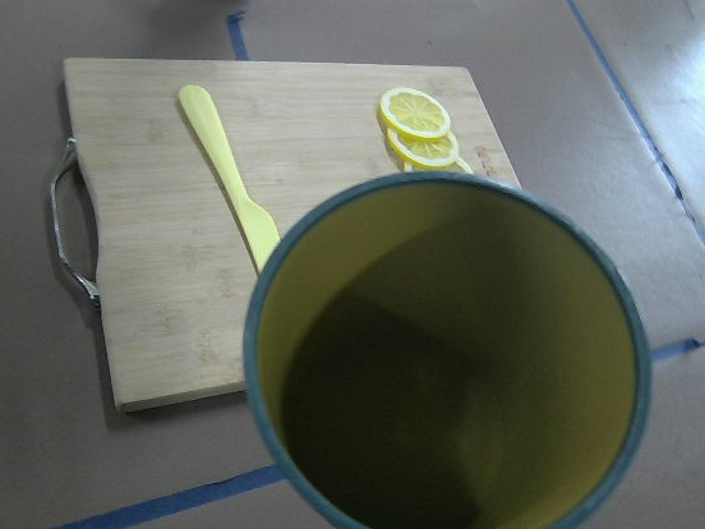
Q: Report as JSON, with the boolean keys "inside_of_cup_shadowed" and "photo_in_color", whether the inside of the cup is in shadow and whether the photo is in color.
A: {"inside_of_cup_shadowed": true, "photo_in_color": true}
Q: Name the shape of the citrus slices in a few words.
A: Round, flat discs
Q: In this picture, how far from the camera is the surface at (643, 299)? Reply in plain English.
A: The surface at (643, 299) is at a depth of 50.7 cm.
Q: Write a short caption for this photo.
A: Cutting board with lemon slices, knife and cup
Q: Identify whichever of the surface at (339, 283) and the surface at (703, 496) lies farther from the camera. Reply in plain English.
A: When the surface at (339, 283) and the surface at (703, 496) are compared by camera distance, the farther is the surface at (703, 496).
Q: What distance is the surface at (289, 69) from the camera at? Reply in plain English.
A: The distance between the lens and the surface at (289, 69) is 45.7 cm.
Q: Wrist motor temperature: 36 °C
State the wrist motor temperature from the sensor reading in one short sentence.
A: The wrist motor temperature is 36 °C.
